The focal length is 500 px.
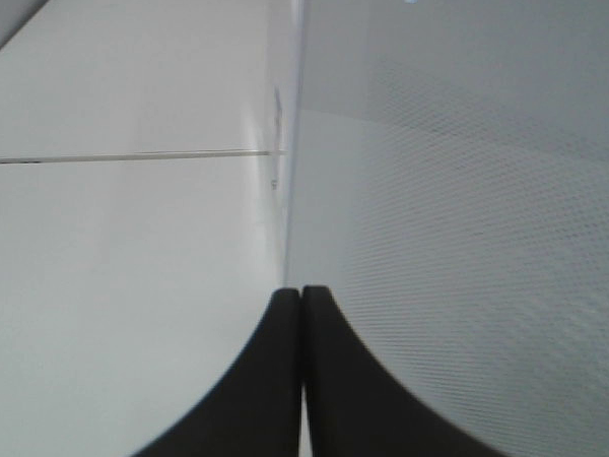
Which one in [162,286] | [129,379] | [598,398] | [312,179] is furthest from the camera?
[162,286]

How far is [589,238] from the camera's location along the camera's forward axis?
15.0 cm

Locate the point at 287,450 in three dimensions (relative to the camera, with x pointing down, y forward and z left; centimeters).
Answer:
(2.7, 6.3, 0.2)

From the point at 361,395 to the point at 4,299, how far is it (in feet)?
1.19

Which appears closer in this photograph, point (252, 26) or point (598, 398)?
point (598, 398)

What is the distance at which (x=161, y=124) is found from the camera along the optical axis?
0.57 m

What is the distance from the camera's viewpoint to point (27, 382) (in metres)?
0.31

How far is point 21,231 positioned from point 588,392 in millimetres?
417

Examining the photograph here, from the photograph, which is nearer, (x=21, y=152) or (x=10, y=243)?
(x=10, y=243)

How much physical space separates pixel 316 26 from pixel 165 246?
0.25m

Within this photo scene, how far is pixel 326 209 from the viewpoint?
244mm

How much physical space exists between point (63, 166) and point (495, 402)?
0.45 meters

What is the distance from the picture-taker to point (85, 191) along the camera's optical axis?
46.8cm

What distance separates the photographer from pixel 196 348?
333mm

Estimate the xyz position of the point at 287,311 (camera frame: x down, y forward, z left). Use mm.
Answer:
(17, 104, 3)

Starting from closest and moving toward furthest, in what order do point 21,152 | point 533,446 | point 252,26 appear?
point 533,446 → point 21,152 → point 252,26

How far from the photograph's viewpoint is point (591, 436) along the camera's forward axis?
171 mm

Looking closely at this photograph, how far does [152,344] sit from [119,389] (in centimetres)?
3.5

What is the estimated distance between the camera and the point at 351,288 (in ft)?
0.82

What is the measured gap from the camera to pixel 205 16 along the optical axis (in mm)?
865

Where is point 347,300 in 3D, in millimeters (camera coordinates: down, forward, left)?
(36, 258, -22)

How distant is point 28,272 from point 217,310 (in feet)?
0.49
